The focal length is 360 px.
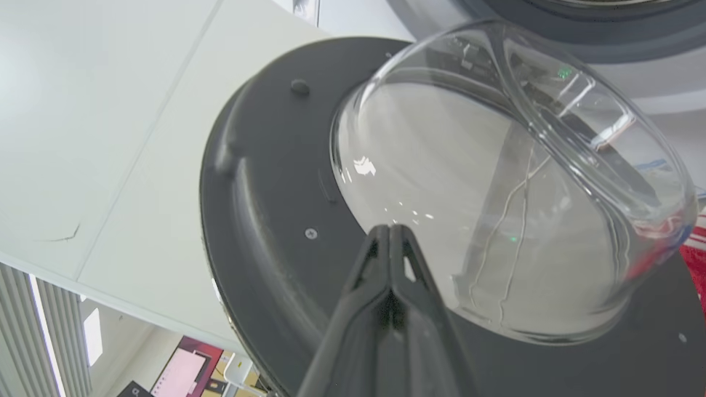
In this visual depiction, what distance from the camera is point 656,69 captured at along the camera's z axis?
1.269 ft

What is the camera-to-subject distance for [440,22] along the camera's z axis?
462mm

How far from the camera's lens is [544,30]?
17.23 inches

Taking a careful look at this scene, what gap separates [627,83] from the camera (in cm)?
41.8

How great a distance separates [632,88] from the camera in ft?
1.379

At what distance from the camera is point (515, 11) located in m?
0.442

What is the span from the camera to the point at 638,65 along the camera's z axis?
0.395 metres
